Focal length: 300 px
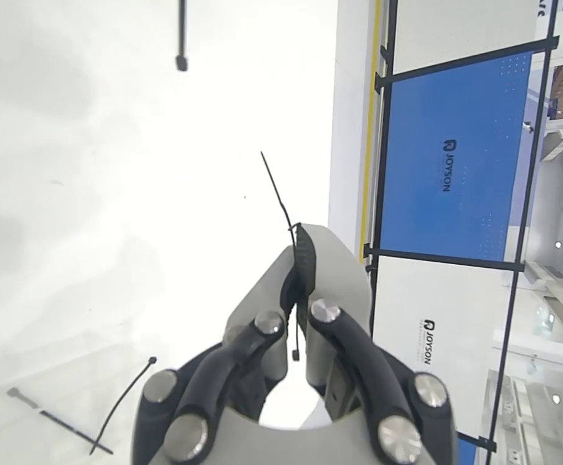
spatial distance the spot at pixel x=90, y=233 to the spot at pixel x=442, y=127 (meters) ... 2.5
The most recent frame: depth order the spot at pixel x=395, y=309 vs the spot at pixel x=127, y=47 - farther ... spot at pixel x=395, y=309
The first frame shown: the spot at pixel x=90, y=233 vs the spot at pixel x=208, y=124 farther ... spot at pixel x=208, y=124
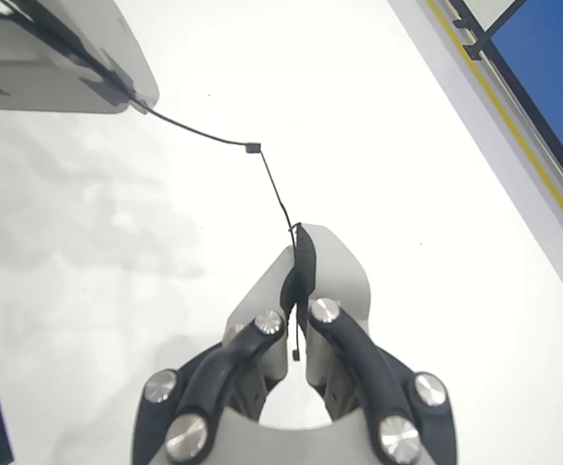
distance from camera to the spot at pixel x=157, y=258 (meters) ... 0.2
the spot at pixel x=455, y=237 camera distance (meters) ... 0.3
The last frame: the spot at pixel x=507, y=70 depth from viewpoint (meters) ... 2.1
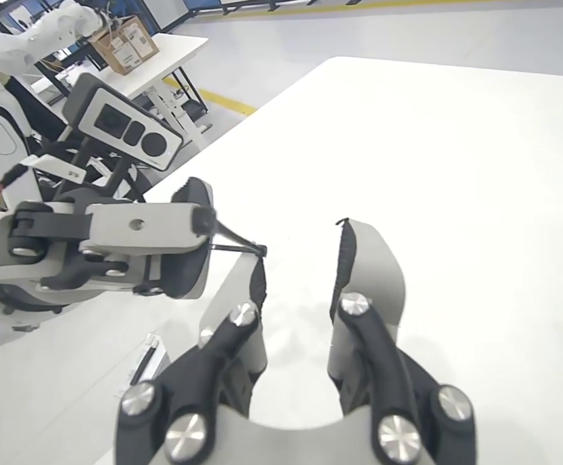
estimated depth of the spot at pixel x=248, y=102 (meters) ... 2.4
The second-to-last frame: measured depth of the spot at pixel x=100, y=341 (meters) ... 0.2
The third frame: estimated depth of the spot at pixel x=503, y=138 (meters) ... 0.3
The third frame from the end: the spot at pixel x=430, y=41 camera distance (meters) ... 2.2
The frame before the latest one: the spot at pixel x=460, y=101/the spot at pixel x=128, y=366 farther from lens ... spot at pixel x=460, y=101
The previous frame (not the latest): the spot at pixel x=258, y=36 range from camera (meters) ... 0.4
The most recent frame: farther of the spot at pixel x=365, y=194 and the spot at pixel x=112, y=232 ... spot at pixel x=365, y=194
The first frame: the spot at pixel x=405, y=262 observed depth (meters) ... 2.2
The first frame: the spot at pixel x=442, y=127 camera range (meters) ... 2.1
